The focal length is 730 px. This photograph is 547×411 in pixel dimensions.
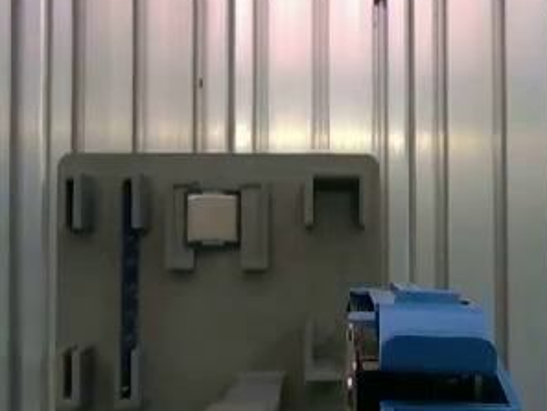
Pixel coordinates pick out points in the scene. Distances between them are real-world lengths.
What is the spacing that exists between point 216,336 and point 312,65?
18.9 cm

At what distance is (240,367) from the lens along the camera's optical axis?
18.68 inches

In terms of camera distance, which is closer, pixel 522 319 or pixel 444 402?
pixel 444 402

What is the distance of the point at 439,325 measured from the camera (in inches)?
4.48

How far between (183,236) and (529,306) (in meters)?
0.232

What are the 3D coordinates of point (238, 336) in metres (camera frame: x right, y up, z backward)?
(-0.022, -0.085, -0.475)

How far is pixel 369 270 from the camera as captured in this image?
474 millimetres

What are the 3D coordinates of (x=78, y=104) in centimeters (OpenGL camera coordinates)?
(-12.7, 6.7, -50.4)

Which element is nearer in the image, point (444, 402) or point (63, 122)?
point (444, 402)

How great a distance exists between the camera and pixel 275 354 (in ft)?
1.553

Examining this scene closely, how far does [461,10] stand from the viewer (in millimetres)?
487

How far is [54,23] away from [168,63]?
80 mm

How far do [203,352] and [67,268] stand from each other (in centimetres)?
10.3

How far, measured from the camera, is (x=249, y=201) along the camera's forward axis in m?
0.473

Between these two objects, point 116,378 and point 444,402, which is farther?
point 116,378

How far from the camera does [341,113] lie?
0.489 m

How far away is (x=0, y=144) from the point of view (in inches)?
19.88
